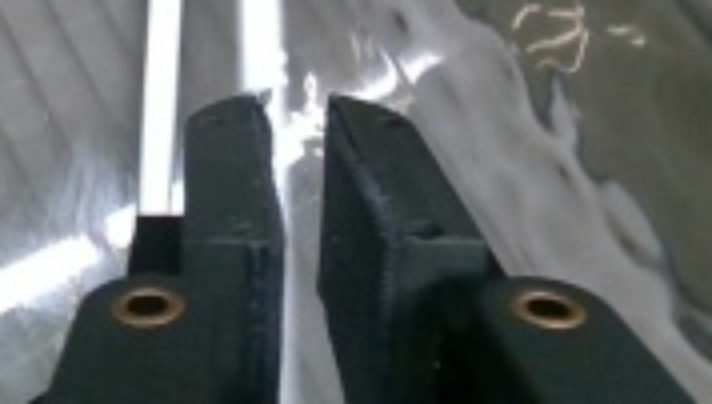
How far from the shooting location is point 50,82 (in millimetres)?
170

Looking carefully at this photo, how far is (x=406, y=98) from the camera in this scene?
7.29 inches

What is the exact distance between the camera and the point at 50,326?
156 mm

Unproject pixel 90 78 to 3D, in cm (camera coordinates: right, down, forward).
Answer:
(-5.5, -2.5, 17.2)

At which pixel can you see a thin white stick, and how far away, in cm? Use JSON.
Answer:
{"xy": [166, 14], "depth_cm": 17.6}

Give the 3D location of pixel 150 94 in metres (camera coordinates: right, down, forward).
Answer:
(-0.042, -0.022, 0.171)

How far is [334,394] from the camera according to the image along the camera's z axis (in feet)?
0.533

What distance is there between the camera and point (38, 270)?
158mm

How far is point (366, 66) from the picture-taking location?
0.186 metres

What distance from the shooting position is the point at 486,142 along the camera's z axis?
176mm

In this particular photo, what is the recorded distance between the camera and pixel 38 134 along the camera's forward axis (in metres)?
0.166
